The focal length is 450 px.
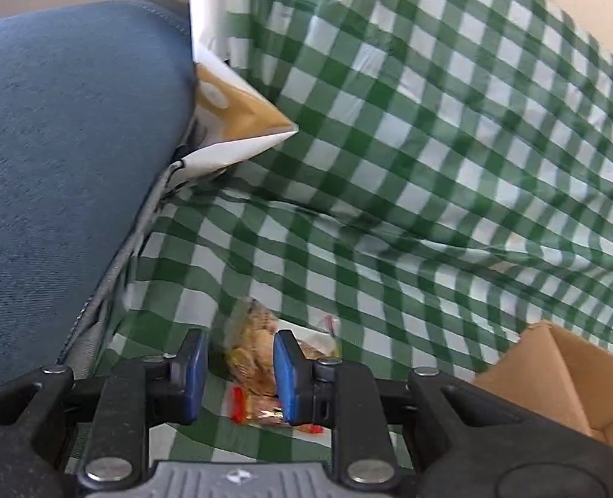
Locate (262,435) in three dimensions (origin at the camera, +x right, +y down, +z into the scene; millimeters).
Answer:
(-28, 131, 291)

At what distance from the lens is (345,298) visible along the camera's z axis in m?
0.468

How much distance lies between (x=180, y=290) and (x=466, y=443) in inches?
11.61

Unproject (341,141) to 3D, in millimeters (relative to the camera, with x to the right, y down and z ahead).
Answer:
(39, -117, 477)

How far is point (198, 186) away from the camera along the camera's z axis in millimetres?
494

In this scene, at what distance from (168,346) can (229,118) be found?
0.706ft

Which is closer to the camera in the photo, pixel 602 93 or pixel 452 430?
pixel 452 430

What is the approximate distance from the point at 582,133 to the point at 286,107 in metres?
0.435

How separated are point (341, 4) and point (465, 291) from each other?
15.90 inches

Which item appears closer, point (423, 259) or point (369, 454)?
point (369, 454)

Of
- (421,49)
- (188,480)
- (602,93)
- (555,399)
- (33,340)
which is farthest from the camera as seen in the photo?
(602,93)

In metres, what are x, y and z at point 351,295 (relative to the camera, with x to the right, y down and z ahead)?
(0.049, 0.050, 0.476)

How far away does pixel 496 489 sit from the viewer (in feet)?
0.183

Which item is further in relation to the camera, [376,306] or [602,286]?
[602,286]

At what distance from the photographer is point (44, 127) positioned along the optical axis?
0.177 metres

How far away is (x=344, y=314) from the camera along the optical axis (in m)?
0.441

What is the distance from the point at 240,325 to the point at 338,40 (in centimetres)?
30.5

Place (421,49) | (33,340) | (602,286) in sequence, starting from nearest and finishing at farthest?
1. (33,340)
2. (421,49)
3. (602,286)

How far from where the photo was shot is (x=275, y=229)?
0.499 m

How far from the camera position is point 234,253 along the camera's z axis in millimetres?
422

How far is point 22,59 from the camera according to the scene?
190 mm

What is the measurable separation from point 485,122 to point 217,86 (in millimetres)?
333

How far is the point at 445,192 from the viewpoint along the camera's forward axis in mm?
519
